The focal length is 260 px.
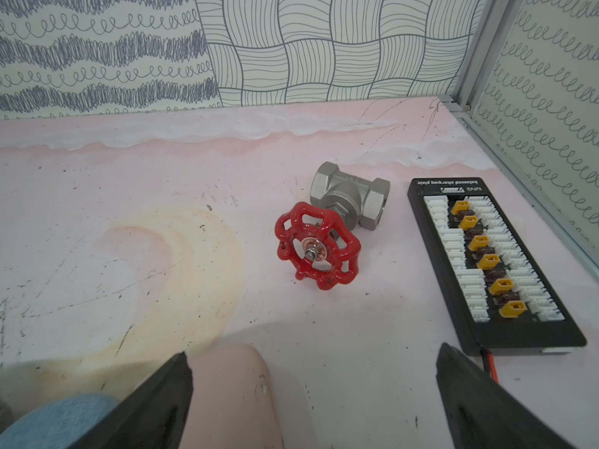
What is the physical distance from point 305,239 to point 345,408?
0.314 feet

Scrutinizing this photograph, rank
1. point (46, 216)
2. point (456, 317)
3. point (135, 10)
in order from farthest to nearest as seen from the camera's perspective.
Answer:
1. point (135, 10)
2. point (46, 216)
3. point (456, 317)

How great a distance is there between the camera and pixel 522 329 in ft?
0.514

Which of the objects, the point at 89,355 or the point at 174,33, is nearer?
the point at 89,355

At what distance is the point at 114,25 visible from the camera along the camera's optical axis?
0.333m

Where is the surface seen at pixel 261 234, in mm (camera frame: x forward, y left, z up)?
(234, 33, -8)

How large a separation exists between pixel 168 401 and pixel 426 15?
46.1cm

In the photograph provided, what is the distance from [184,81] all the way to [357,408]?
0.421 m

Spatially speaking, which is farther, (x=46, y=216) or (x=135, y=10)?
(x=135, y=10)

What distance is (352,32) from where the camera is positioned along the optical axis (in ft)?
1.141

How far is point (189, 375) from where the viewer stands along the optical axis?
95 millimetres

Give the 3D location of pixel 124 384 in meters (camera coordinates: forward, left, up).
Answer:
(0.165, 0.106, -0.091)

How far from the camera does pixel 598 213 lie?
25.4cm

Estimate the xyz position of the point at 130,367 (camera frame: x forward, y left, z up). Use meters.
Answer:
(0.171, 0.106, -0.085)

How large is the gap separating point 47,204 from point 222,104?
0.796ft

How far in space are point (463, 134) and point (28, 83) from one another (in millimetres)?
598

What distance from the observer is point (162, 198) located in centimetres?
26.9

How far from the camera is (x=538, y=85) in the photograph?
0.302m

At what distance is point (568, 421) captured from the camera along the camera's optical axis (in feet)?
0.459

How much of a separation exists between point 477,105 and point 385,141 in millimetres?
210

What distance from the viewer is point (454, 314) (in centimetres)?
17.5

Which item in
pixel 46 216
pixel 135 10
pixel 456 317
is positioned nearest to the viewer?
pixel 456 317
